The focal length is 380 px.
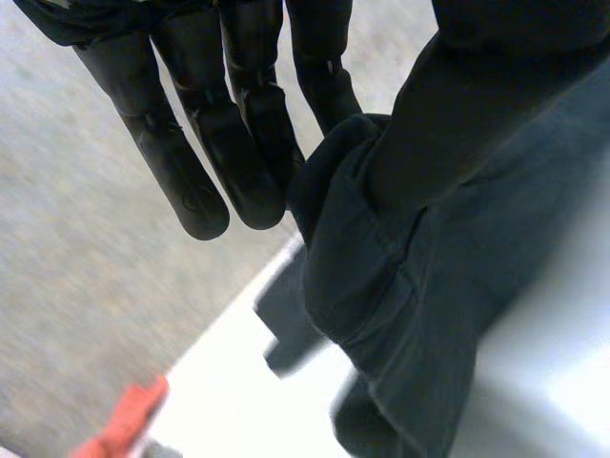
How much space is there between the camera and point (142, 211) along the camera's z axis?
62.9 centimetres

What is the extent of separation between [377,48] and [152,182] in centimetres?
51.7

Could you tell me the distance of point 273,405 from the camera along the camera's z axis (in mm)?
362

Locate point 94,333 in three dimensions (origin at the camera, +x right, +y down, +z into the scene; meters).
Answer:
(-0.351, 0.168, 0.617)

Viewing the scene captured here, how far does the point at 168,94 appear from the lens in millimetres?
629

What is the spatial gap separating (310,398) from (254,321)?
0.23 metres

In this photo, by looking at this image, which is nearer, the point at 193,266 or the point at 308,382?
the point at 308,382

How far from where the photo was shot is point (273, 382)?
39.2 centimetres

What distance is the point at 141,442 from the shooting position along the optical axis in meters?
0.52

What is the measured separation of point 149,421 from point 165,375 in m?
0.11

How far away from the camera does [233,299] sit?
695 mm

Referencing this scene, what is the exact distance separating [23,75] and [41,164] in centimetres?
13.2

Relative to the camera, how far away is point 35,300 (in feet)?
1.91

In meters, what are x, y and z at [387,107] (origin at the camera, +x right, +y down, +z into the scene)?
(0.170, -0.261, 0.781)

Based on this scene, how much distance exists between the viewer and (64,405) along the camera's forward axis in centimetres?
60.9

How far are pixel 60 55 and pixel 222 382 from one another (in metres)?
0.55

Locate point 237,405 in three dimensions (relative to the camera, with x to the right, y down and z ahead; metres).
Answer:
(-0.075, 0.190, 0.410)

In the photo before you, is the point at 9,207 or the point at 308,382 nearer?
the point at 308,382

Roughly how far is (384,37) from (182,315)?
67.6 centimetres

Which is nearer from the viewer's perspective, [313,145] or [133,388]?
[133,388]

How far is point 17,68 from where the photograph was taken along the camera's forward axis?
554 mm
